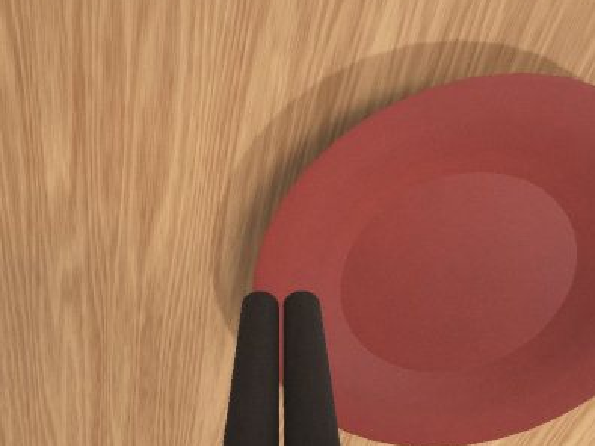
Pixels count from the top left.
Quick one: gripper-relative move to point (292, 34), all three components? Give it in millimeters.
Travel 6 mm right, 65 mm up and 142 mm forward.

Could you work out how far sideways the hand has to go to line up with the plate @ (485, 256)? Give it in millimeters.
Approximately 122 mm right.

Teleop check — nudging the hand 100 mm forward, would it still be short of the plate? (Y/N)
Y

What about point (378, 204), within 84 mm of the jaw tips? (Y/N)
N

